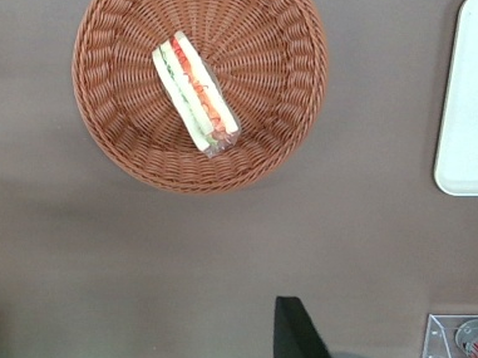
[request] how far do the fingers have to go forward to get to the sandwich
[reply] 0.356 m
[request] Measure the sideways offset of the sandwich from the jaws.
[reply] right 0.056 m
